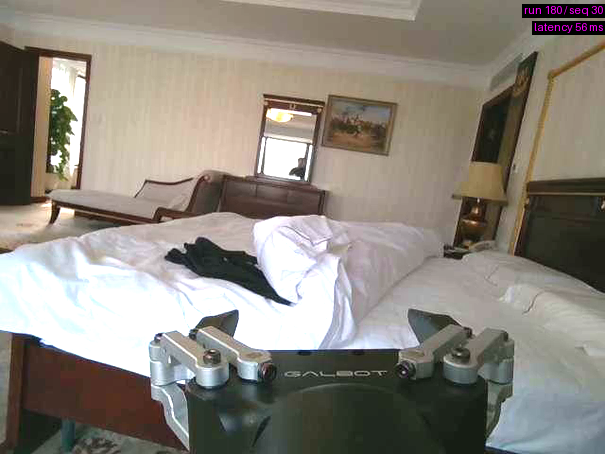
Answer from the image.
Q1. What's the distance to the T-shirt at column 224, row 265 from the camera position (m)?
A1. Roughly 1.08 metres.

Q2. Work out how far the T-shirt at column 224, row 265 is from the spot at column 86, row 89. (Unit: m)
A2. Just about 4.57 metres.

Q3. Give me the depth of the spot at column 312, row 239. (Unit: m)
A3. Roughly 1.03 metres.

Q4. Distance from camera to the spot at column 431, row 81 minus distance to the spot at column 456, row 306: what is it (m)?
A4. The spot at column 431, row 81 is farther by 2.68 metres.

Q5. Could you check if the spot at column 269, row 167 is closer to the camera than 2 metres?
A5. No.

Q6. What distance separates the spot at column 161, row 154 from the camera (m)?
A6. Somewhere near 4.48 metres.

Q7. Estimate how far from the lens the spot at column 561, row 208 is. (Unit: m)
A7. It's roughly 2.07 metres from the lens.

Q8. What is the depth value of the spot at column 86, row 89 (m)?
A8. It's roughly 4.51 metres from the lens.

